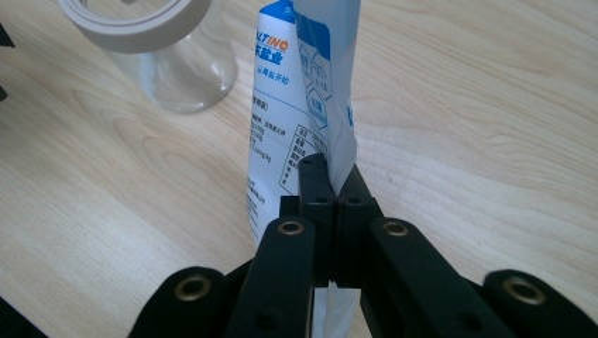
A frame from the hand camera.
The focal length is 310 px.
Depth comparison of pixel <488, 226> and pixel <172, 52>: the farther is pixel <488, 226>.
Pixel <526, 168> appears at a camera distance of 22.6 cm.
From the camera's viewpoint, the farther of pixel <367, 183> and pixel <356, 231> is pixel <367, 183>.
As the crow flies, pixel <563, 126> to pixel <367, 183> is 16.2 cm.
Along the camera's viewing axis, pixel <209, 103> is 23.6 cm out.
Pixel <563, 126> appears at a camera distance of 23.6 cm.
